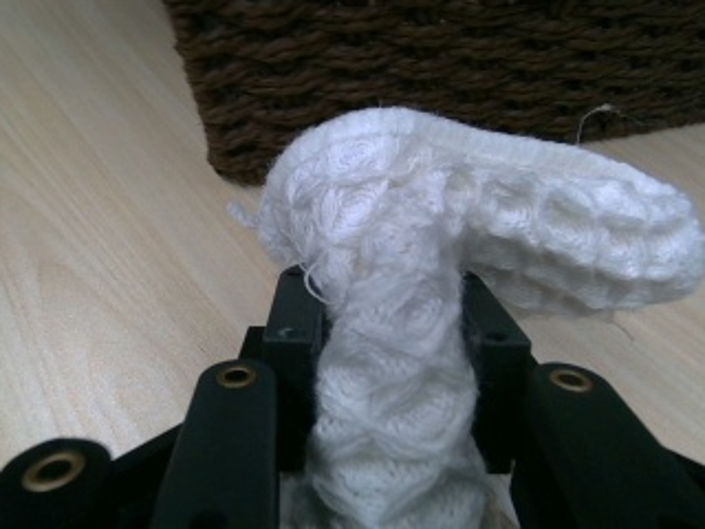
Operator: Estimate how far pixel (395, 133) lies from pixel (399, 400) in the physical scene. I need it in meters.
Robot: about 0.05 meters
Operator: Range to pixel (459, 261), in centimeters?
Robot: about 9 centimeters
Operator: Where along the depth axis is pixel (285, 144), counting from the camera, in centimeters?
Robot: about 17 centimeters
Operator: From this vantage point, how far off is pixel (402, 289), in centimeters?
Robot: about 8 centimeters
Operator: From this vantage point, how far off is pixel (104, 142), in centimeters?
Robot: about 19 centimeters
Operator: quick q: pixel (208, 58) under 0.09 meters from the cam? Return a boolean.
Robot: false
